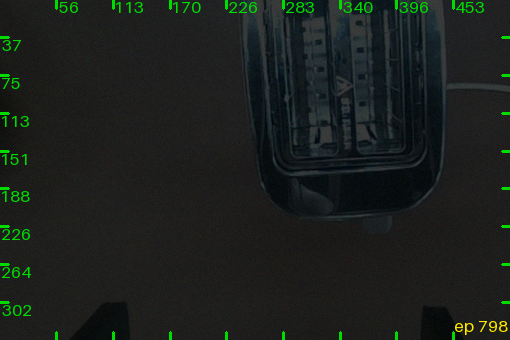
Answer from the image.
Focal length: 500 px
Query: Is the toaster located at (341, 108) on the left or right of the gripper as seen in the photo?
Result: right
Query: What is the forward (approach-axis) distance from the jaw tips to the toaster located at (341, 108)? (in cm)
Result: 24.6
